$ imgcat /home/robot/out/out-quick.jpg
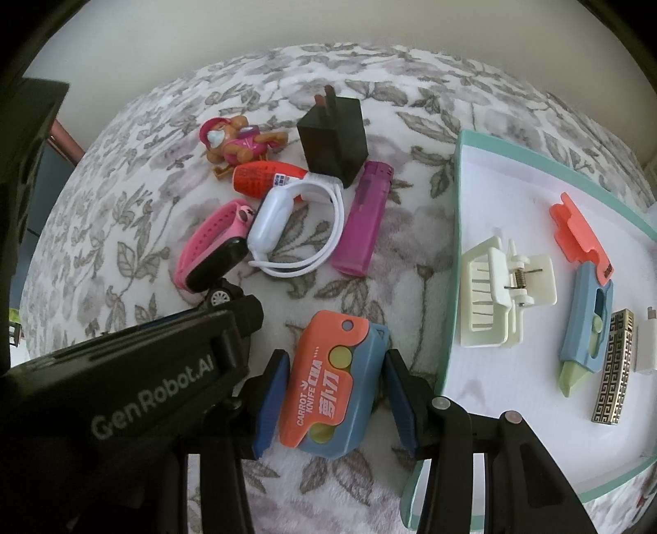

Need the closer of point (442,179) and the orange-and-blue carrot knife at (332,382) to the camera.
the orange-and-blue carrot knife at (332,382)
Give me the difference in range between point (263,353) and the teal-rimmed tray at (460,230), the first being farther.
27mm
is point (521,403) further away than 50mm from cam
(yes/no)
yes
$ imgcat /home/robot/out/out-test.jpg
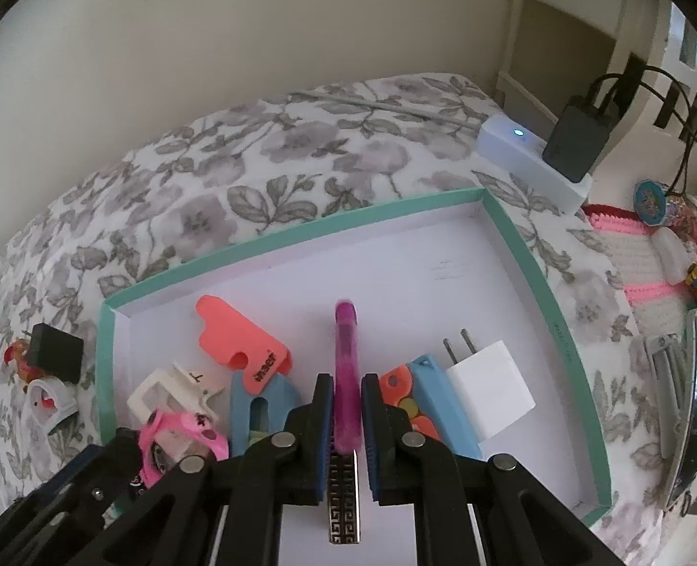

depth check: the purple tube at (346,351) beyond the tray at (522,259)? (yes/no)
no
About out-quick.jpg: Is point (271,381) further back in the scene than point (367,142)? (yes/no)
no
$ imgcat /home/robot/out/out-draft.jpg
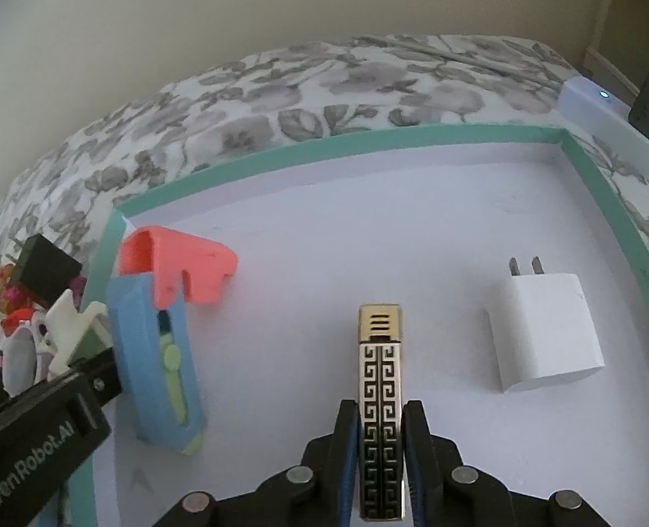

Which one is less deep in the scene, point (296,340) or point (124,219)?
point (296,340)
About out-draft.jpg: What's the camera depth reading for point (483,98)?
233mm
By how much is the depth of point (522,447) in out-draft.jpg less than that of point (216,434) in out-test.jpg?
23mm
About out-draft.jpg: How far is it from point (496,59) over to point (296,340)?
339mm
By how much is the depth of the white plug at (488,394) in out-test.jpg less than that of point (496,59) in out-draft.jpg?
153mm
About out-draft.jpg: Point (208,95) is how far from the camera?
314mm
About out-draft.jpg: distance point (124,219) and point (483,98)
278mm
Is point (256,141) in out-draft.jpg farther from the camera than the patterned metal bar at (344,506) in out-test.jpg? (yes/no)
yes
